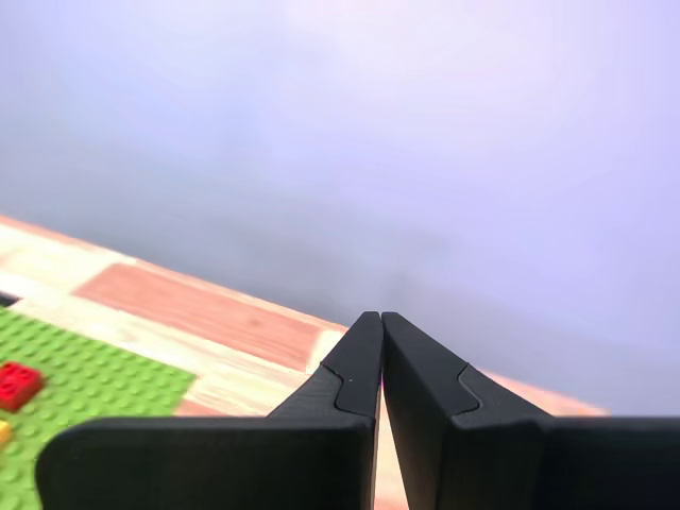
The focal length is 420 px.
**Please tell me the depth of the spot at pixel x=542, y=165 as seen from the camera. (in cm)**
Maybe 87.1 cm.

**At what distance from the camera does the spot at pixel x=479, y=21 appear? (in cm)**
Estimated at 78.7 cm.

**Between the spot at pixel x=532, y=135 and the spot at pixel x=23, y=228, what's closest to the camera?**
Should be the spot at pixel x=23, y=228.

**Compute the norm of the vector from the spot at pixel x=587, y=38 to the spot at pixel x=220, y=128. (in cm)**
My estimate is 78.5 cm.

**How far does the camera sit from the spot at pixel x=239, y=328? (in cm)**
About 48.8 cm.

